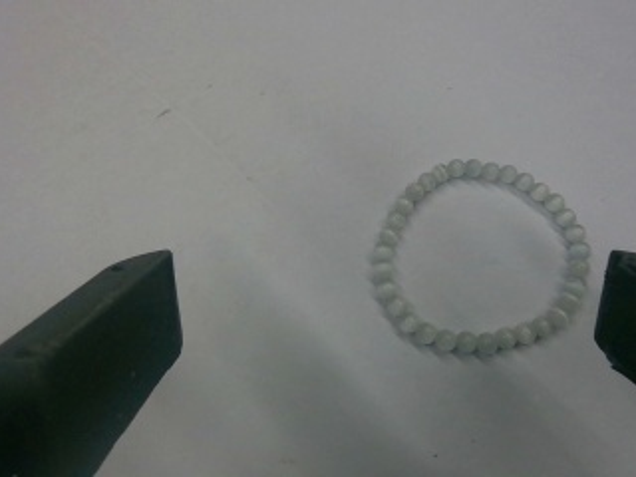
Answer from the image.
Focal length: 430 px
(1) Estimate how far from the lens the point at <392, 366> is.
(A) 12.2 cm
(B) 18.2 cm
Solution: (A)
(2) Give the depth of the point at <241, 233> relative to the camera.
(A) 7.6 cm
(B) 4.1 cm
(C) 25.8 cm
(D) 14.0 cm
Solution: (D)
(3) Compute the depth of the point at <497, 259> in camera coordinates.
(A) 104.3 cm
(B) 13.1 cm
(C) 26.2 cm
(D) 52.2 cm
Solution: (B)
